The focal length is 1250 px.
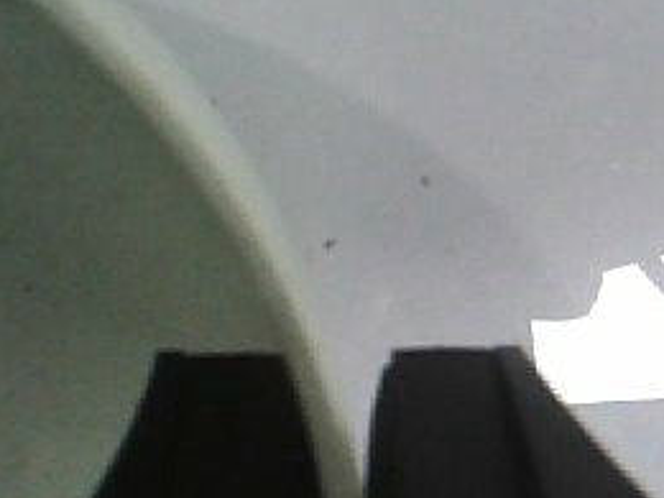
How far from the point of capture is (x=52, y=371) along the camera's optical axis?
0.514ft

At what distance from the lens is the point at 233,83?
0.502ft

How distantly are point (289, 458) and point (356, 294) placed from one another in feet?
0.210

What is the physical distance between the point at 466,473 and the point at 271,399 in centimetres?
1.7

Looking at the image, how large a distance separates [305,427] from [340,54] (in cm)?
6.3

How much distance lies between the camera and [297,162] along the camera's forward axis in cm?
15.6

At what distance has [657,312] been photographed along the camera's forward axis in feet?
0.528

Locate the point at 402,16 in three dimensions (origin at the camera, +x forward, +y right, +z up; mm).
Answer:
(150, 9, 28)

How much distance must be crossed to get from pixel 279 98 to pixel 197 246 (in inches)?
0.81

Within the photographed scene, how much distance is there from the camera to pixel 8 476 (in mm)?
158

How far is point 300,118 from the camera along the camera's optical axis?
0.154 m

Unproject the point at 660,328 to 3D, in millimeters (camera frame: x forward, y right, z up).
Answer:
(161, 41, -10)

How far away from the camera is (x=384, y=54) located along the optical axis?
15.2cm

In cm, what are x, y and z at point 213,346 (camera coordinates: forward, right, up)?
(15.6, -1.5, -1.2)

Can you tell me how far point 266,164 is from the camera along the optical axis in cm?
15.6

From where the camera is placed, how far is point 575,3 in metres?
0.149
